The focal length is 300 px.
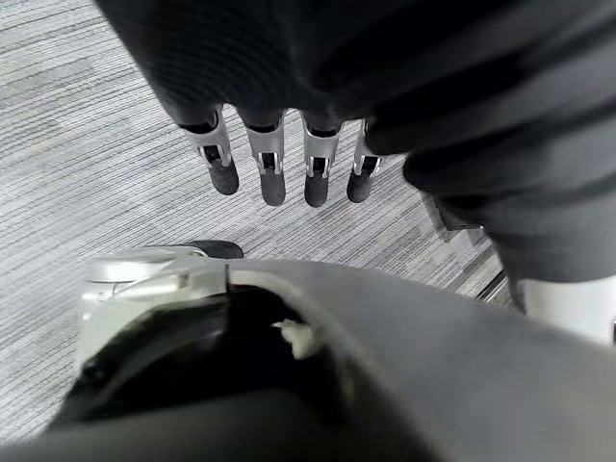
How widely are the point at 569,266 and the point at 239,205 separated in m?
0.493

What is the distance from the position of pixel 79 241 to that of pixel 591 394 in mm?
538

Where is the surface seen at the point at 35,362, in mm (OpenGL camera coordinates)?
(-378, -155, -406)

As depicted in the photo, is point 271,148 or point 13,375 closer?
point 271,148

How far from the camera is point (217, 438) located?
51mm

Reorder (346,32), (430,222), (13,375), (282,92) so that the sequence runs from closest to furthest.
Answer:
1. (346,32)
2. (282,92)
3. (13,375)
4. (430,222)

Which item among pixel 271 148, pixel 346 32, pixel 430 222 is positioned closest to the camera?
pixel 346 32

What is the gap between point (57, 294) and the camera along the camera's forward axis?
41.7 cm

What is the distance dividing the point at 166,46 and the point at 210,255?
426mm

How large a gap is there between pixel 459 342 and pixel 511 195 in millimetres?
39

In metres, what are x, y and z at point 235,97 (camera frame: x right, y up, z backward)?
(-0.020, 0.039, -0.078)

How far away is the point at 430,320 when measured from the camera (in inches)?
3.43

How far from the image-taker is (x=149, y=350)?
123 millimetres

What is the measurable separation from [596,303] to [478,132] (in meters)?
0.077

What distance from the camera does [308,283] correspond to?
0.112 meters

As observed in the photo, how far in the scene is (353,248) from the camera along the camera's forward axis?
24.76 inches

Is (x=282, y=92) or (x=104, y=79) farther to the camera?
(x=104, y=79)

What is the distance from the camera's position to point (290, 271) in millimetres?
128

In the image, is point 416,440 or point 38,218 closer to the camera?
point 416,440

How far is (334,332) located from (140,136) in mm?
507

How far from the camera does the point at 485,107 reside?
56 mm

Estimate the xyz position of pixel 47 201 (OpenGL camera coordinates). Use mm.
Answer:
(-367, 64, -415)

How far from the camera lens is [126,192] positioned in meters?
0.455
